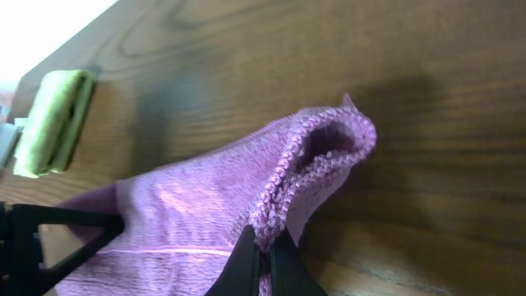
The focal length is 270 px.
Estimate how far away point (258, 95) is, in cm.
18.3
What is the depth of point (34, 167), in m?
0.333
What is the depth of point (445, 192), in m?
0.108
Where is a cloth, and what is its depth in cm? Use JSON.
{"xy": [182, 204], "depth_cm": 19.1}
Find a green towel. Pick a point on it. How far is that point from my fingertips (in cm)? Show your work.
Where the fingertips would meet: at (260, 245), depth ≈ 9.5 cm
Green towel: at (57, 113), depth ≈ 35.0 cm
Forward = object depth - fingertip depth = 35.0 - 9.5 = 25.5 cm
Right of the fingertips ≈ -26.9 cm
Down from the fingertips ≈ -7.9 cm
Total distance = √(forward² + right² + down²) = √(25.5² + (-26.9)² + (-7.9)²) = 37.9 cm
